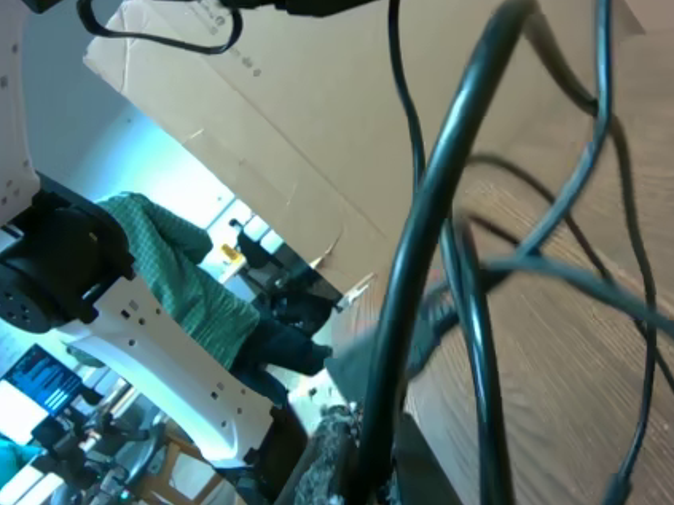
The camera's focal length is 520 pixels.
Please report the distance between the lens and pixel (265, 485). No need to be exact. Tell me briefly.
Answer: In camera coordinates, pixel (265, 485) has a depth of 48 cm.
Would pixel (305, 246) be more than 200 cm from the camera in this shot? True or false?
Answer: False.
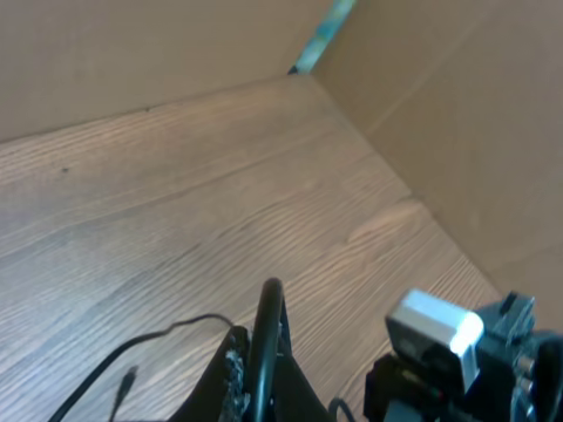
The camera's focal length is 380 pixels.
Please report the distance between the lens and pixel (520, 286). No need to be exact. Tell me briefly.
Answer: In camera coordinates, pixel (520, 286) has a depth of 78 cm.
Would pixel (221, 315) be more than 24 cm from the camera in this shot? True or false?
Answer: True.
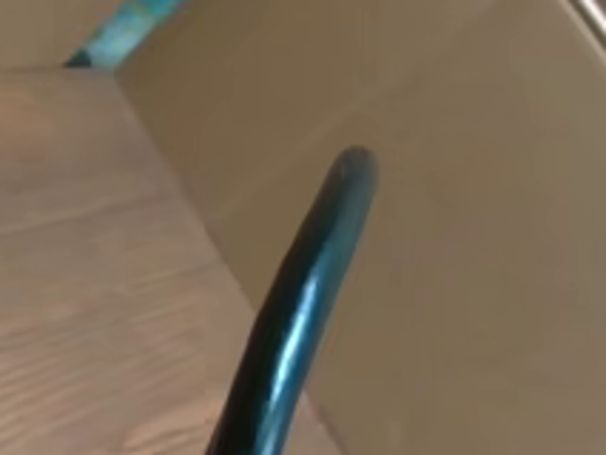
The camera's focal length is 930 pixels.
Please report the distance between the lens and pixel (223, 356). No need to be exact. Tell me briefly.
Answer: In camera coordinates, pixel (223, 356) has a depth of 90 cm.
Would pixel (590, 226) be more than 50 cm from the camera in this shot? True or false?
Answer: True.
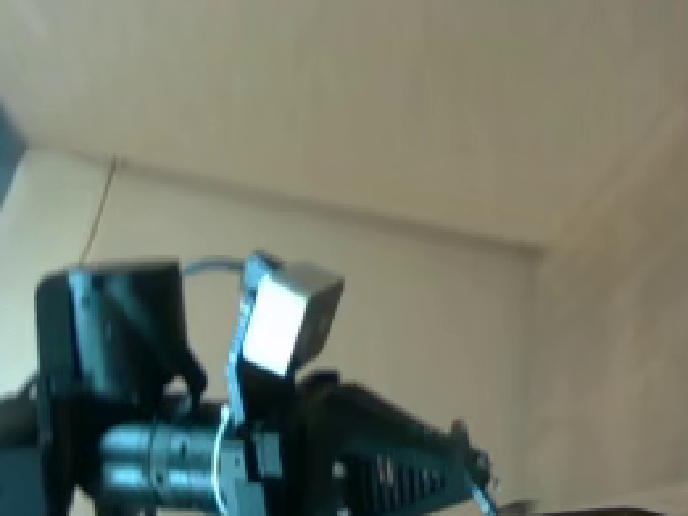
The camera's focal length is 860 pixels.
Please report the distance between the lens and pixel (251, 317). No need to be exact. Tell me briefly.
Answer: In camera coordinates, pixel (251, 317) has a depth of 38 cm.
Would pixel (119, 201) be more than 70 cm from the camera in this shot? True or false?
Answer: True.
